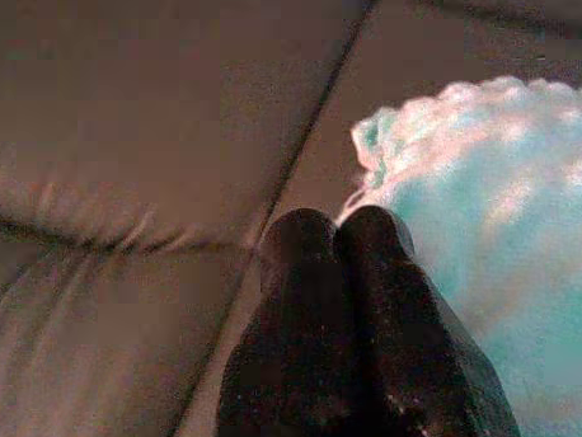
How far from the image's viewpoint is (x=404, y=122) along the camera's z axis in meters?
0.154

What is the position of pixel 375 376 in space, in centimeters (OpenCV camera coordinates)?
(1.0, 1.8, 6.1)

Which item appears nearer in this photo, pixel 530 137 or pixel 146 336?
pixel 530 137

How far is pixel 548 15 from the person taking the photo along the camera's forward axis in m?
0.415

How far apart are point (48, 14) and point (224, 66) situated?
18.6cm

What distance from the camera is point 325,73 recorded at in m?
0.422

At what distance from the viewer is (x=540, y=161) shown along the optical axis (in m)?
0.120

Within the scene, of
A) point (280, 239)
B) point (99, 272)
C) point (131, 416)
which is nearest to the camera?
point (280, 239)

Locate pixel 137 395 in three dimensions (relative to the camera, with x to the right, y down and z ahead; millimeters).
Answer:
(-88, 102, 302)

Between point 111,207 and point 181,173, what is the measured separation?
0.055 meters

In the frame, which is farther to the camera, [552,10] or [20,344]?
[552,10]

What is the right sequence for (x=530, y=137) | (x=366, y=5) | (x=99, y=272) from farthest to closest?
(x=366, y=5)
(x=99, y=272)
(x=530, y=137)

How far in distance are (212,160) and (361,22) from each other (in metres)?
0.192

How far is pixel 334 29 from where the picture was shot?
1.458 ft

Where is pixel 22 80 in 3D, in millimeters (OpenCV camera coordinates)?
(-227, -117, 437)

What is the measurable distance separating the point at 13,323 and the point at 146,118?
0.572 ft

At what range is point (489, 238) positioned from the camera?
4.42 inches

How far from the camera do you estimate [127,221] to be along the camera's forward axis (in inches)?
14.59

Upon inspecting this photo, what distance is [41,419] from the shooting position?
0.985ft

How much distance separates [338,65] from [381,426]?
403 mm

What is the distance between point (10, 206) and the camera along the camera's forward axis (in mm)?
390

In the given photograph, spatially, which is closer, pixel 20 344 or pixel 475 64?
pixel 20 344

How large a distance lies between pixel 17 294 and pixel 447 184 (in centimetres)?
32.5
